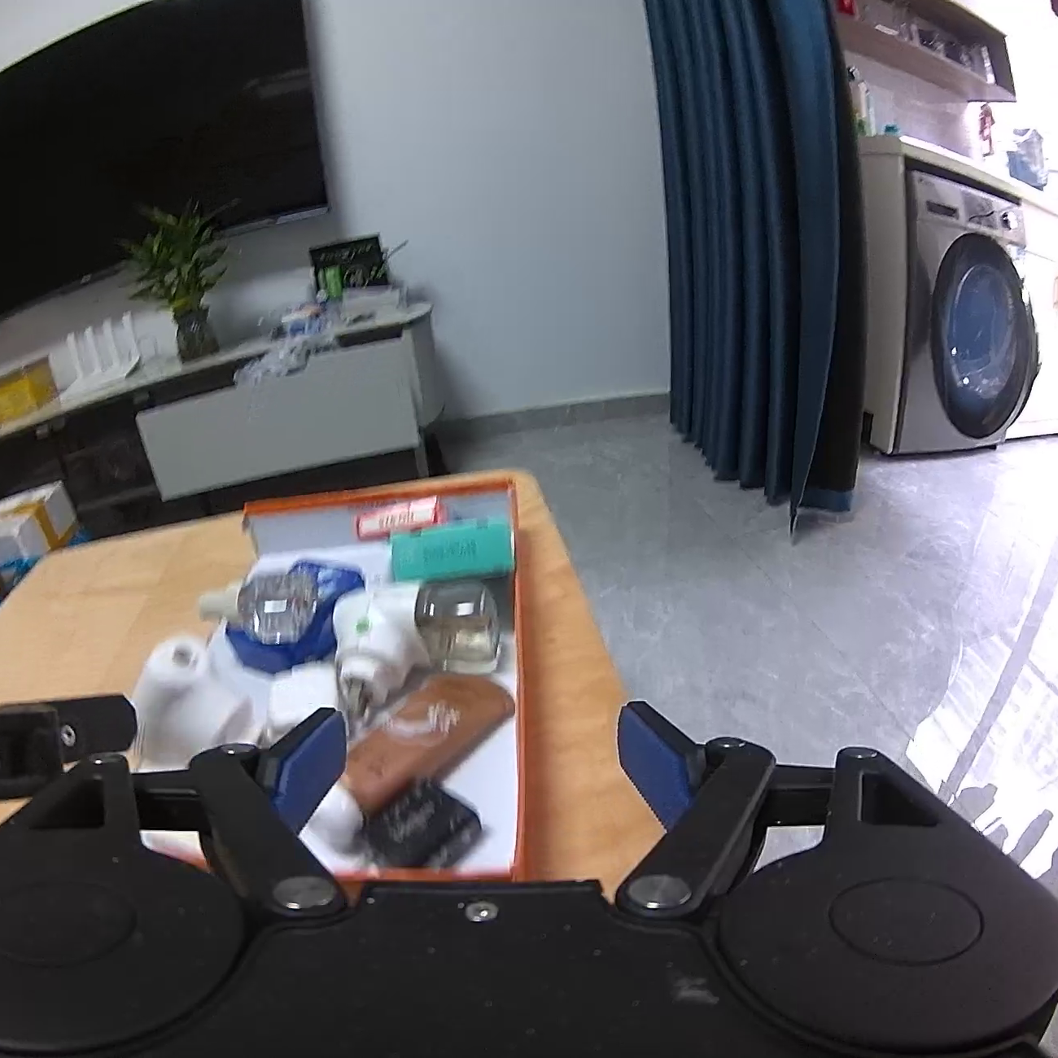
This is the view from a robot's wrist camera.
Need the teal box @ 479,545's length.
3 inches
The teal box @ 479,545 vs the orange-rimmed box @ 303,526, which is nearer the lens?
the teal box
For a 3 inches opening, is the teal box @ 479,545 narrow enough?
yes
